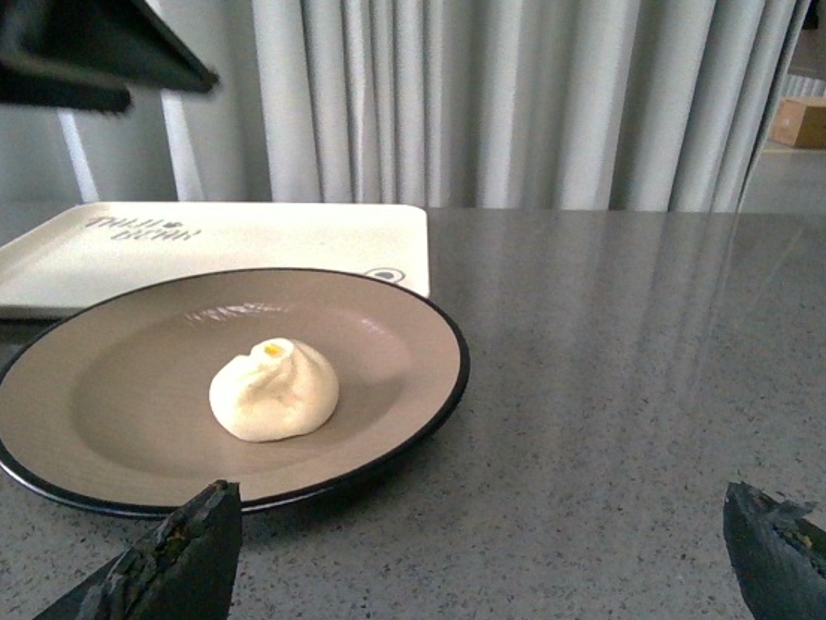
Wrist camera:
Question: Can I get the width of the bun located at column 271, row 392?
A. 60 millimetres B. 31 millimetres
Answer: A

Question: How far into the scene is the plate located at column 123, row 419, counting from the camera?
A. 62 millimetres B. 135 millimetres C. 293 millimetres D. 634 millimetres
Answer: C

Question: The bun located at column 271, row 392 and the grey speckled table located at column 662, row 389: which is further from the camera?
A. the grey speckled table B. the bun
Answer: A

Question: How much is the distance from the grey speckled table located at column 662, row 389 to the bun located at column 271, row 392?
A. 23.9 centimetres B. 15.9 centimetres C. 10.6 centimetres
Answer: A

